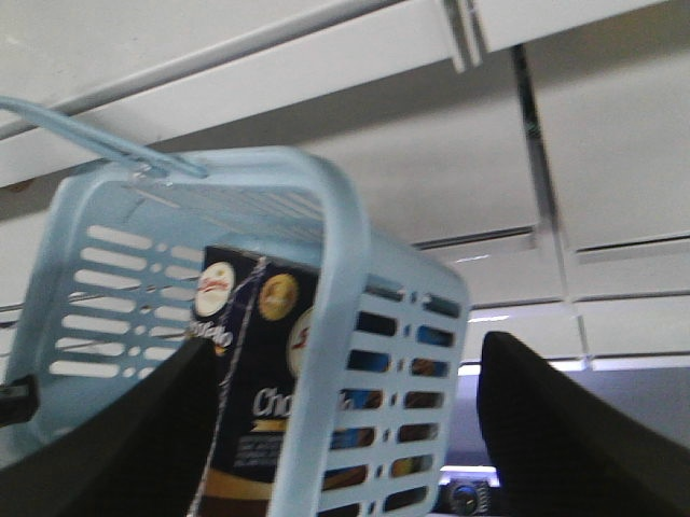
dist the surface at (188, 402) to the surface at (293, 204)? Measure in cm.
About 17.7 cm

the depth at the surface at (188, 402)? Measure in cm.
About 9.5 cm

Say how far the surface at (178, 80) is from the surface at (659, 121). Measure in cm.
About 37.3 cm

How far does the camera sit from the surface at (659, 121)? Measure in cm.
About 42.5 cm

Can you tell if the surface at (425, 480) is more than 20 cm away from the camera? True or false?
True

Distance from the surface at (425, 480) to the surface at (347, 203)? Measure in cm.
About 15.1 cm

